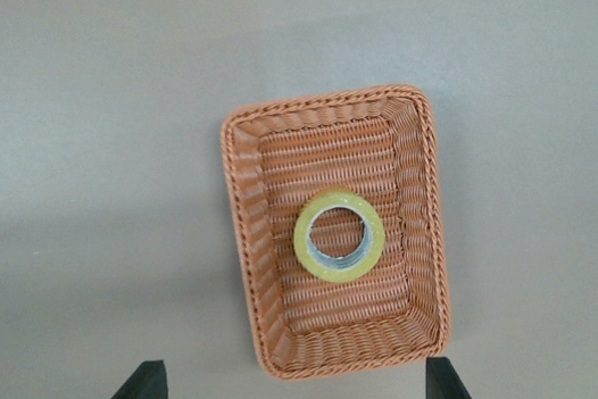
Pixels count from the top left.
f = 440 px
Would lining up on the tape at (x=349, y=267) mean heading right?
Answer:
Yes
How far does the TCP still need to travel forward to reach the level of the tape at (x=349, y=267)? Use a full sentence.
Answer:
Projected onto the approach axis, the distance from the fingertips to the tape at (x=349, y=267) comes to 15.2 inches.
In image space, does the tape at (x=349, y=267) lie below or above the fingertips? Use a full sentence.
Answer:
In the photo, the tape at (x=349, y=267) is above the fingertips.
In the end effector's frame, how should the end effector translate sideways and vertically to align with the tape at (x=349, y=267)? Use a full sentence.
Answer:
The in-plane displacement from the gripper axis to the tape at (x=349, y=267) amounts to 1.8 inches to the right and 2.5 inches down.
